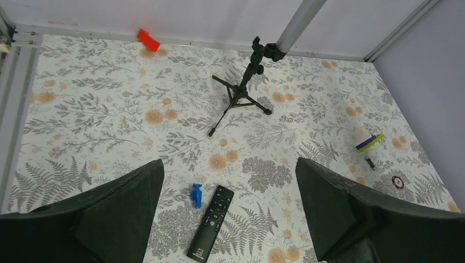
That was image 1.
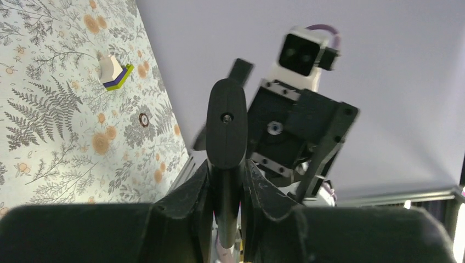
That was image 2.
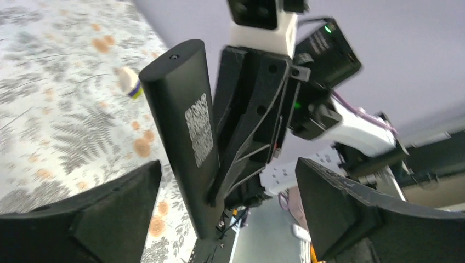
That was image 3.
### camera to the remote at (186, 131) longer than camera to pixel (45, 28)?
no

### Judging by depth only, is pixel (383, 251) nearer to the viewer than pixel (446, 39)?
yes

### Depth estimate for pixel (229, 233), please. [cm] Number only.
64.3

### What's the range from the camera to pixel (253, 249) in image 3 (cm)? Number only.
69.8

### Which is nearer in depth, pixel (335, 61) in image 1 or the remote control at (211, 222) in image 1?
remote control at (211, 222) in image 1

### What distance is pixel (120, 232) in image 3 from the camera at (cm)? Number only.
9.4

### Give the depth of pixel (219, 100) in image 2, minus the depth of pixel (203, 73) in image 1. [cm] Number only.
-56.5

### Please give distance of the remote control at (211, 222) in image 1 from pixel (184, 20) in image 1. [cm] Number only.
53.2

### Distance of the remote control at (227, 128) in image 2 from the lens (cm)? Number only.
8.9

